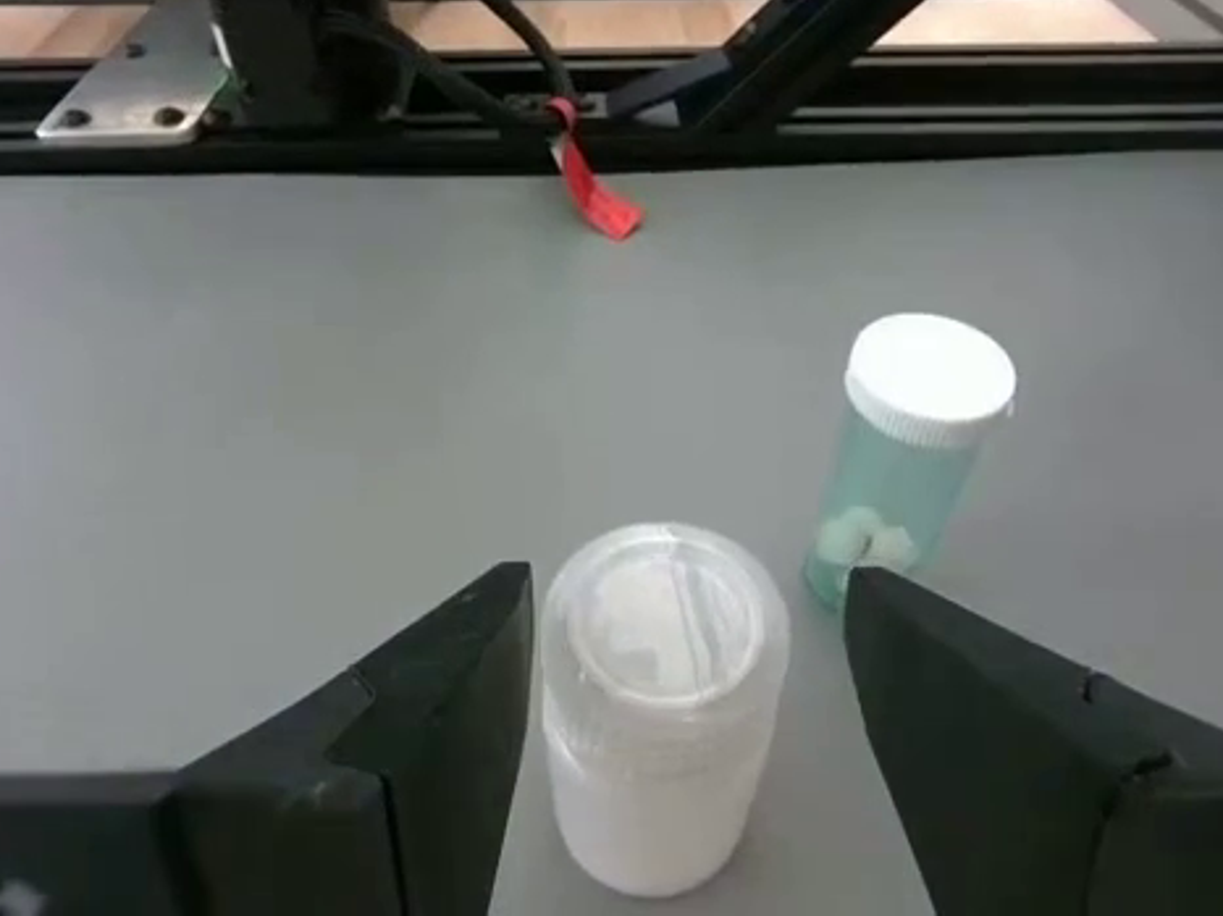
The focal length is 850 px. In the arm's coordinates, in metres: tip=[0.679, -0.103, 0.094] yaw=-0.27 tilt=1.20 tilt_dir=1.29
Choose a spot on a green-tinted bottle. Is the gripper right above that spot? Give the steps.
Green-tinted bottle: pixel (909, 465)
Spot straight below the gripper: (694, 606)
Offset right in the picture ≈ 0.038 m
Offset up in the picture ≈ 0.033 m
Picture right, in the arm's axes = (cos(yaw), sin(yaw)) = (cos(-0.27), sin(-0.27)) = (0.964, -0.267)
Picture up, in the arm's axes = (-sin(yaw), cos(yaw)) = (0.267, 0.964)
Move = offset right × picture right + offset up × picture up = 0.038 × (0.964, -0.267) + 0.033 × (0.267, 0.964) = (0.045, 0.022) m
Target = tip + move = (0.679, -0.103) + (0.045, 0.022) = (0.724, -0.081) m
Distance to move = √(0.045² + 0.022²) = 0.050 m
Lined up (within 0.02 m)? 0.050 ≥ 0.02, so no
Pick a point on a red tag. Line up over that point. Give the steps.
Red tag: pixel (607, 208)
Spot straight below the gripper: (694, 606)
Offset right in the picture ≈ -0.013 m
Offset up in the picture ≈ 0.177 m
Picture right, in the arm's axes = (cos(yaw), sin(yaw)) = (cos(-0.27), sin(-0.27)) = (0.964, -0.267)
Picture up, in the arm's axes = (-sin(yaw), cos(yaw)) = (0.267, 0.964)
Move = offset right × picture right + offset up × picture up = -0.013 × (0.964, -0.267) + 0.177 × (0.267, 0.964) = (0.035, 0.174) m
Target = tip + move = (0.679, -0.103) + (0.035, 0.174) = (0.714, 0.071) m
Distance to move = √(0.035² + 0.174²) = 0.177 m
Lined up to begin with (within 0.02 m)? 0.177 ≥ 0.02, so no
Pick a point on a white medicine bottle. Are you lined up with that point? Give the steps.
White medicine bottle: pixel (662, 720)
Spot straight below the gripper: (694, 606)
Offset right in the picture ≈ -0.005 m
Offset up in the picture ≈ -0.014 m
Picture right, in the arm's axes = (cos(yaw), sin(yaw)) = (cos(-0.27), sin(-0.27)) = (0.964, -0.267)
Picture up, in the arm's axes = (-sin(yaw), cos(yaw)) = (0.267, 0.964)
Move = offset right × picture right + offset up × picture up = -0.005 × (0.964, -0.267) + (-0.014) × (0.267, 0.964) = (-0.009, -0.012) m
Target = tip + move = (0.679, -0.103) + (-0.009, -0.012) = (0.670, -0.115) m
Distance to move = √((-0.009)² + (-0.012)²) = 0.015 m
Lined up (within 0.02 m)? 0.015 < 0.02, so yes
